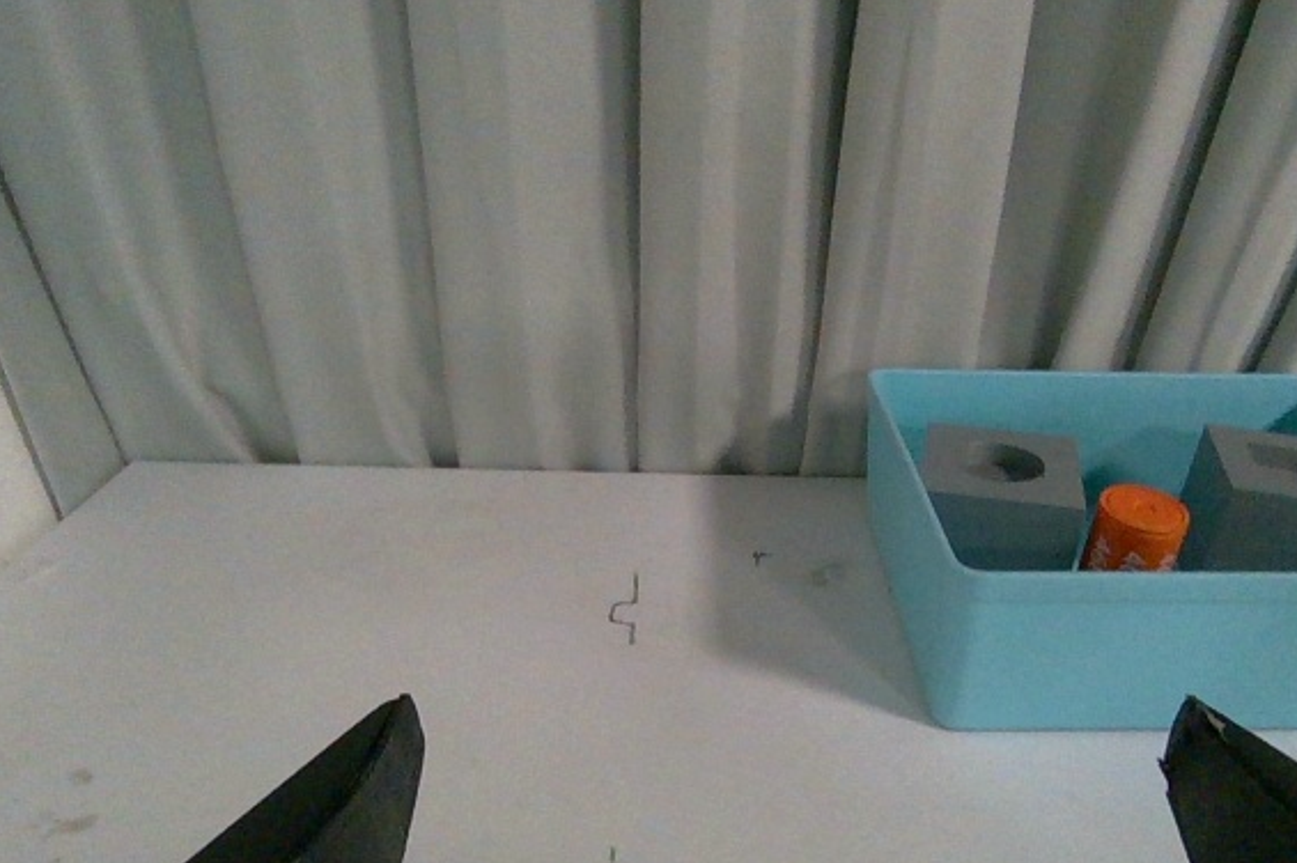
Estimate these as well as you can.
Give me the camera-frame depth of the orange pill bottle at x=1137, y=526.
19.2 inches

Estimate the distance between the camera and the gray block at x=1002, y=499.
19.5 inches

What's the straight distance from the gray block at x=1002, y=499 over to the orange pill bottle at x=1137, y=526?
2.8 inches

